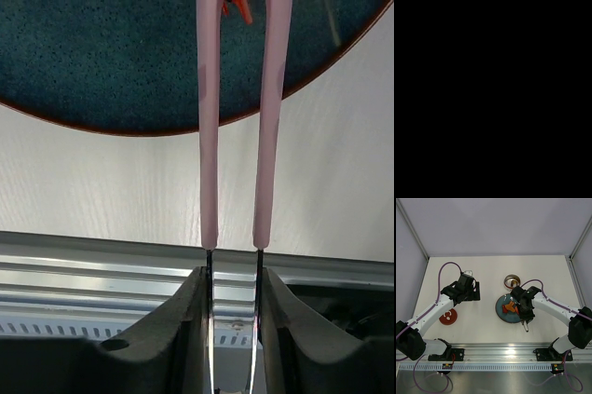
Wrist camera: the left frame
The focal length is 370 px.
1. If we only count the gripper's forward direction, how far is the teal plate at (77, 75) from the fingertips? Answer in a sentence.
Counting only the direction the gripper points, the teal plate at (77, 75) is ahead of the jaw tips by 6.3 centimeters.
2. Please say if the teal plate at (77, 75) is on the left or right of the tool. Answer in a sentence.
With the gripper as reference, the teal plate at (77, 75) sits to the left.
